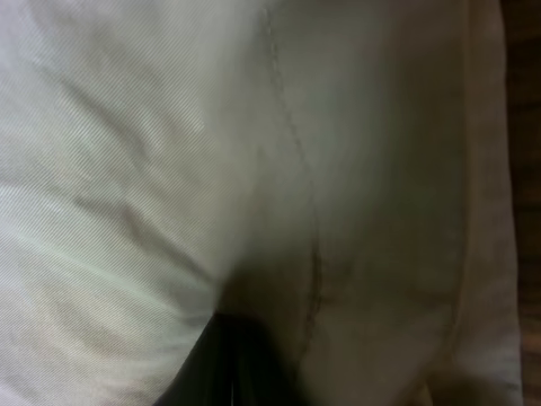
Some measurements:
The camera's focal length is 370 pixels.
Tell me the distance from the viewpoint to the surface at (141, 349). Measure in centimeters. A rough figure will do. Close to 9 cm.
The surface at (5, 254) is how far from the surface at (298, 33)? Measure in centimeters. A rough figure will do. It comes to 9 cm.
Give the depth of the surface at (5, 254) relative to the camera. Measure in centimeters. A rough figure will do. Roughly 8 cm.
